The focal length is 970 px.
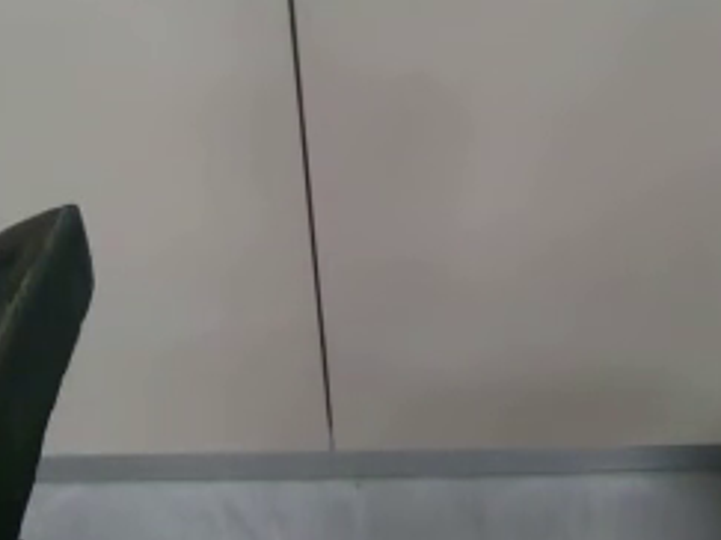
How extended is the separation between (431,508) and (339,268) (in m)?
0.296

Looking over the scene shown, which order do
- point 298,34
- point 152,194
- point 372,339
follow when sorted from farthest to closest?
point 372,339 > point 152,194 > point 298,34

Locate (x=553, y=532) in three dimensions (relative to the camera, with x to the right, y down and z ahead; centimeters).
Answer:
(15.9, 21.7, 80.0)

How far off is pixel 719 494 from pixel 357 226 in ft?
1.424

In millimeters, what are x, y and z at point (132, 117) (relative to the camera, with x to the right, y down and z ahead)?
(-126, -84, 539)

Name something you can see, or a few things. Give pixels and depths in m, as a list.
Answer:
- cabinet doors (298, 60): 0.520 m

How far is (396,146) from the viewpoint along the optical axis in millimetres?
555

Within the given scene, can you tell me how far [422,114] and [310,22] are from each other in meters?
0.082

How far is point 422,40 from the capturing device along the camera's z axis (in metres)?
0.508

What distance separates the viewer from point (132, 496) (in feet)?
2.748

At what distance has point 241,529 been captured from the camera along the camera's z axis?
31.96 inches

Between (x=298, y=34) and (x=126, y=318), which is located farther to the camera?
(x=126, y=318)

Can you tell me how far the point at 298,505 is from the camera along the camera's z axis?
0.827 metres

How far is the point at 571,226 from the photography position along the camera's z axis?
1.957 feet

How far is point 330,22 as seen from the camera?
0.501m

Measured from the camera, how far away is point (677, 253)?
61.3 cm

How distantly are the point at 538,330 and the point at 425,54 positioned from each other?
0.229m

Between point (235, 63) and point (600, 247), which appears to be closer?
point (235, 63)
